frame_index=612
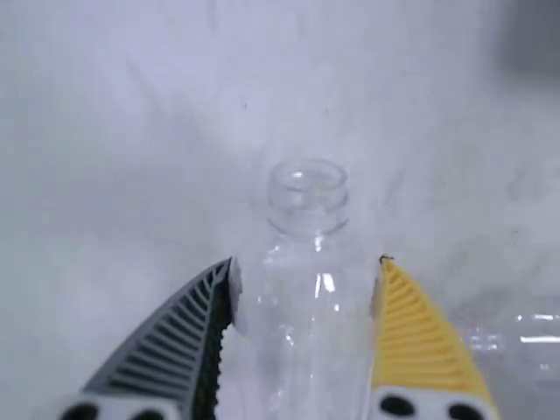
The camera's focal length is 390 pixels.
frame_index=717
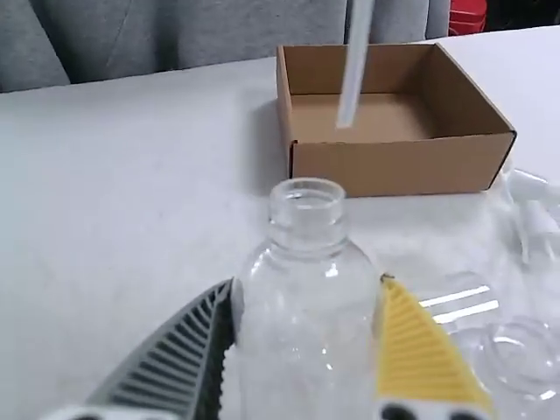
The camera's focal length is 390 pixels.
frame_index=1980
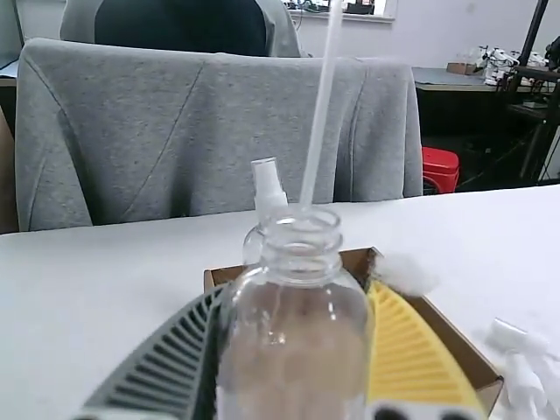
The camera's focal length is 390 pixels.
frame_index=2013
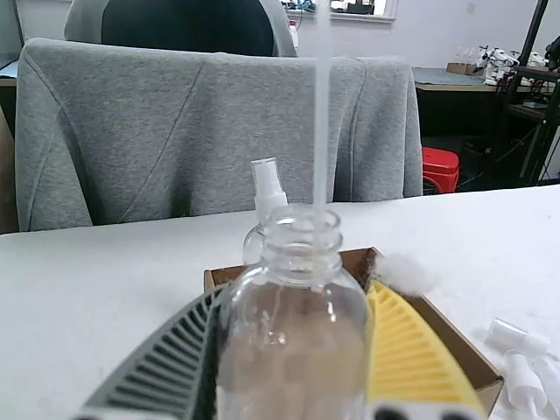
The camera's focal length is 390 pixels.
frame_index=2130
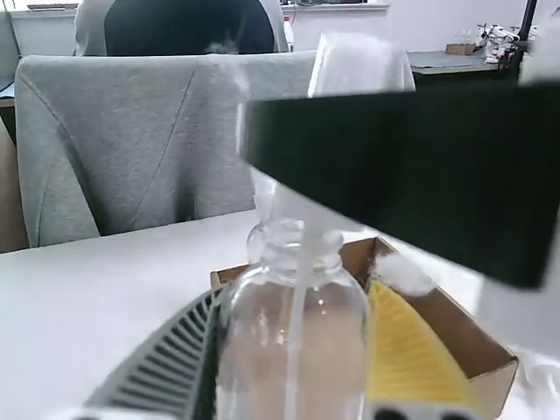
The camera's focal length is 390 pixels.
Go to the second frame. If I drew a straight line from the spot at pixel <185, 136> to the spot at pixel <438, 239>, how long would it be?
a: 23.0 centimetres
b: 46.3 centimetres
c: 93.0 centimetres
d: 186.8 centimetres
a
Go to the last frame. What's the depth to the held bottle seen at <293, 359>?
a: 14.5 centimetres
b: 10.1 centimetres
b
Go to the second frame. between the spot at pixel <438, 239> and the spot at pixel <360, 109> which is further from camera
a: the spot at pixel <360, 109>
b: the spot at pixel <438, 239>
a
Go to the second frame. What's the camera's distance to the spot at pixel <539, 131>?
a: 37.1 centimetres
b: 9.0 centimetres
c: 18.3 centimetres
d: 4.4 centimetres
a
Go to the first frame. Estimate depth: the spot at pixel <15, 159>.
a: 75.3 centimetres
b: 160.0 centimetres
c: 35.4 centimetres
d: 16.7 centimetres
d
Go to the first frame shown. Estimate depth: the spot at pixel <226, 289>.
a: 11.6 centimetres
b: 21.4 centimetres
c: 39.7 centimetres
a
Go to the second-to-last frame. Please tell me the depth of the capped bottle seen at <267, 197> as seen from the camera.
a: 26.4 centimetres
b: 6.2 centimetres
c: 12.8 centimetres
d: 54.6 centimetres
a
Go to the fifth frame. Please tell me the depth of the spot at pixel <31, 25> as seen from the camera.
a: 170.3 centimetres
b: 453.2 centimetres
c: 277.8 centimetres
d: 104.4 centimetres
a
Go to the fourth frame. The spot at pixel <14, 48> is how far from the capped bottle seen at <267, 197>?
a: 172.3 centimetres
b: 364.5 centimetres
a
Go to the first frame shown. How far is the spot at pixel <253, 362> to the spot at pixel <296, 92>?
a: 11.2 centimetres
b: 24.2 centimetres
a
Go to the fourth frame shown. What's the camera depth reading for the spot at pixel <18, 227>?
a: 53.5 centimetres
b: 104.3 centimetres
a
